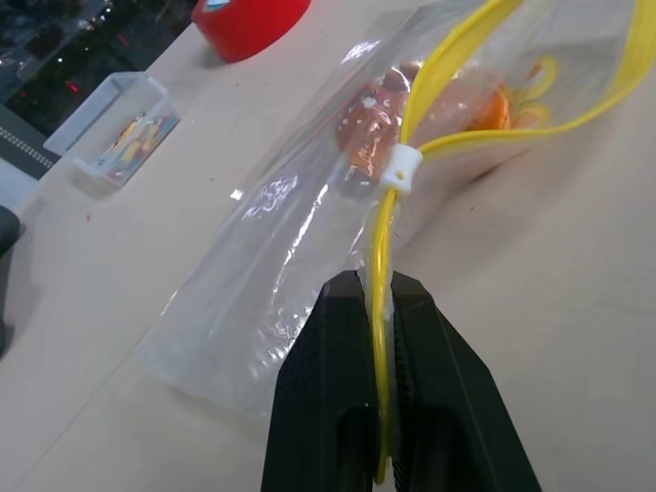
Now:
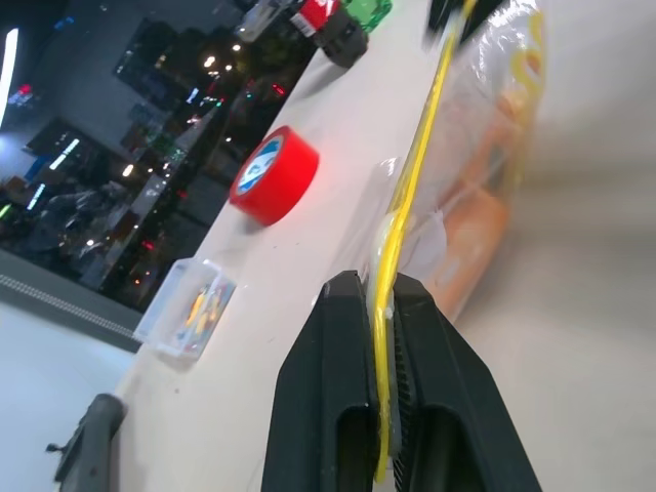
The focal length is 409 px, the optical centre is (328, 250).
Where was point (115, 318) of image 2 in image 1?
[22, 133]
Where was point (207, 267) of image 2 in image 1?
[150, 87]
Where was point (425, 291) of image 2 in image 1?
on the gripper
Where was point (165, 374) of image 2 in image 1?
[77, 199]
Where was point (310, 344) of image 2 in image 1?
on the gripper
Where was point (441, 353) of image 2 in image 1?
on the gripper
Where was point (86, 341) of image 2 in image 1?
out of view
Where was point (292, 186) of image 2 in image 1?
[273, 20]
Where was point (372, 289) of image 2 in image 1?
on the gripper
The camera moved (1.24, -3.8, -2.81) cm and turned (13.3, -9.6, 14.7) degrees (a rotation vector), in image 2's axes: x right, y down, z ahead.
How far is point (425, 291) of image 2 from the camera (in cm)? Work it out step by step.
In image 1: it moves with the camera, so can't triangulate
Depth by eye ≈ 7.8 cm
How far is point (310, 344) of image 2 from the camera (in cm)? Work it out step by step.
In image 1: it moves with the camera, so can't triangulate
Depth by eye ≈ 6.9 cm
